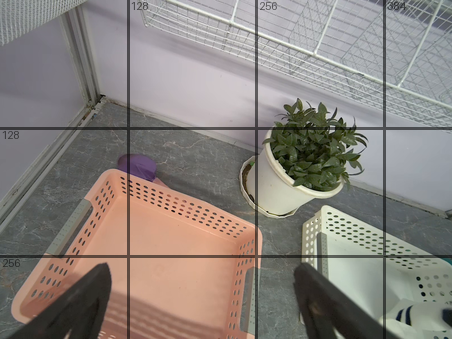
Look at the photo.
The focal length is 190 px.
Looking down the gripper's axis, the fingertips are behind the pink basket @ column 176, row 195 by 22 centimetres.
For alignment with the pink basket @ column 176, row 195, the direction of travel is left.
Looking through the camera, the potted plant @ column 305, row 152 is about 38 centimetres away.
